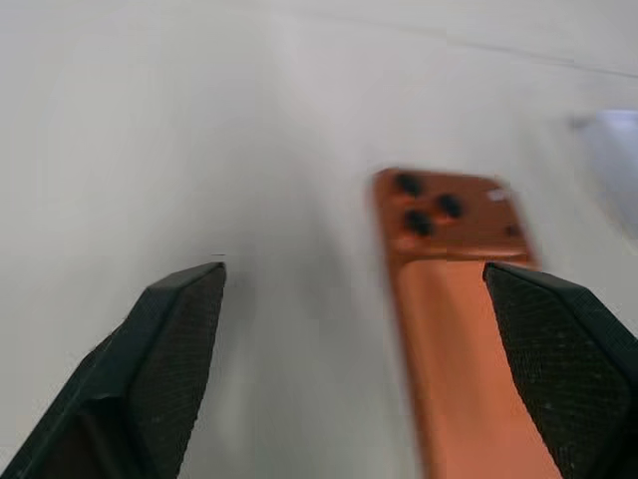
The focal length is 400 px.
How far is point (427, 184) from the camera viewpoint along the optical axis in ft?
0.58

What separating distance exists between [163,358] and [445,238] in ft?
0.43

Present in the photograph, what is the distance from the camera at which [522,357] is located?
0.08 metres

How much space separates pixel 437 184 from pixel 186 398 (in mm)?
144

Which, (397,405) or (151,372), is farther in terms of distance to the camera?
(397,405)

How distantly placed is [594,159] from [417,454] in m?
0.23

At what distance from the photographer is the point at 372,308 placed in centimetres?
15.8

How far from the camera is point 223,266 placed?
0.339ft

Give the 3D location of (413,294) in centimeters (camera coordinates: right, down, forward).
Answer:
(3.7, 2.1, 15.7)

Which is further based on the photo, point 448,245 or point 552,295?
point 448,245

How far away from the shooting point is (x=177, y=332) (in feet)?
0.23

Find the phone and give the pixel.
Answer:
[453,329]

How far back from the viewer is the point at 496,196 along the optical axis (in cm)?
19.0

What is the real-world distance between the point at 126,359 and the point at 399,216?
0.412 ft

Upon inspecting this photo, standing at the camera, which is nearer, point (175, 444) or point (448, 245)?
point (175, 444)

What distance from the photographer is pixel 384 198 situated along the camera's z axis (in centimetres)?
16.8

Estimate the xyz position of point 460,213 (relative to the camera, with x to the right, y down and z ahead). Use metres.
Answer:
(0.063, -0.013, 0.175)

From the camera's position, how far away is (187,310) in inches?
2.94
